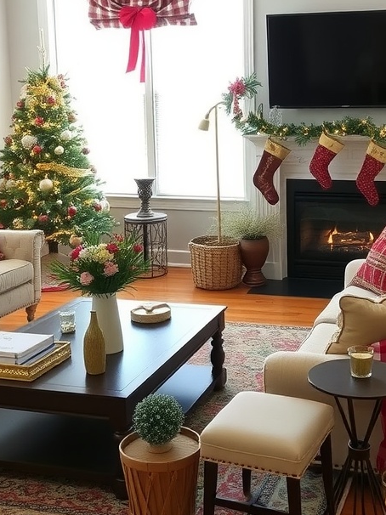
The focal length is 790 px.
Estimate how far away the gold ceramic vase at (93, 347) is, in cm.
323.2
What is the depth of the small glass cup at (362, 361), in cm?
254.3
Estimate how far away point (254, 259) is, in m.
6.125
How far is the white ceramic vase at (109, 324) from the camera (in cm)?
345.3
